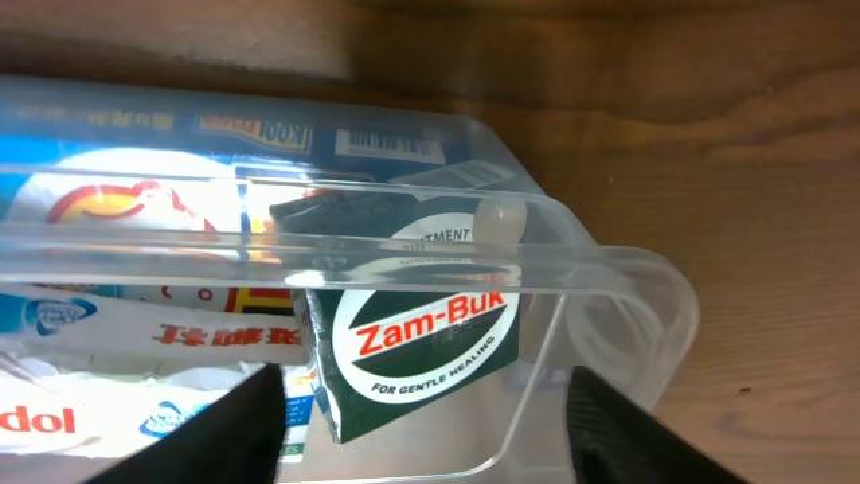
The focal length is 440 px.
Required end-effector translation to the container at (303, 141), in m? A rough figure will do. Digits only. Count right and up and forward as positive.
-0.03, 0.05, 0.04
